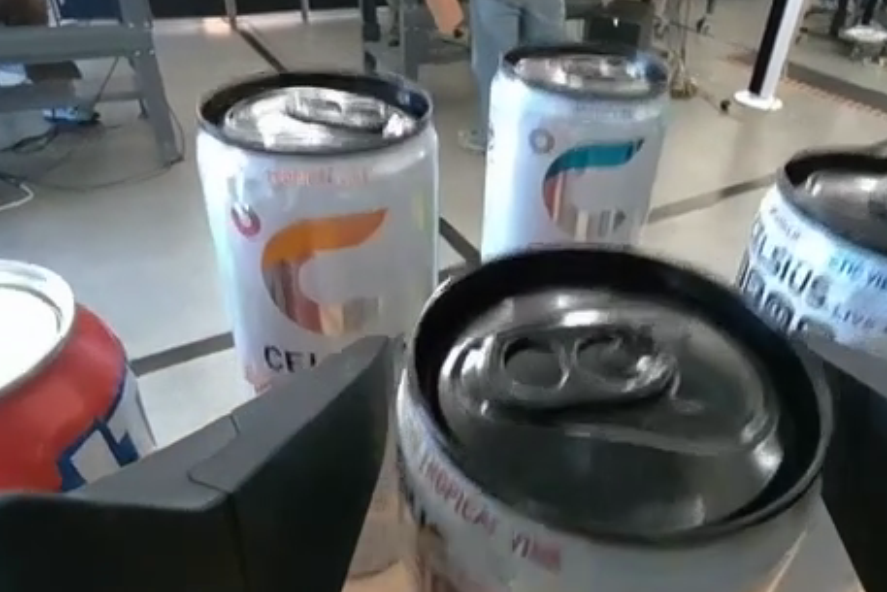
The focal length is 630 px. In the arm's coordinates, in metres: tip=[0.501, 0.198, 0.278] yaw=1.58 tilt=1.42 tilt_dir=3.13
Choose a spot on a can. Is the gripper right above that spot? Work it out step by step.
Can: pixel (606, 412)
Going straight down, the gripper lands at: (590, 367)
Offset right in the picture ≈ -0.001 m
Offset up in the picture ≈ -0.023 m
Picture right, in the arm's axes = (cos(yaw), sin(yaw)) = (cos(1.58), sin(1.58)) = (-0.009, 1.000)
Picture up, in the arm's axes = (-sin(yaw), cos(yaw)) = (-1.000, -0.009)
Move = offset right × picture right + offset up × picture up = -0.001 × (-0.009, 1.000) + (-0.023) × (-1.000, -0.009) = (0.023, -0.001) m
Goal = tip + move = (0.501, 0.198) + (0.023, -0.001) = (0.524, 0.197) m
Distance to move = √(0.023² + (-0.001)²) = 0.023 m
Lined up (within 0.02 m)? 0.023 ≥ 0.02, so no
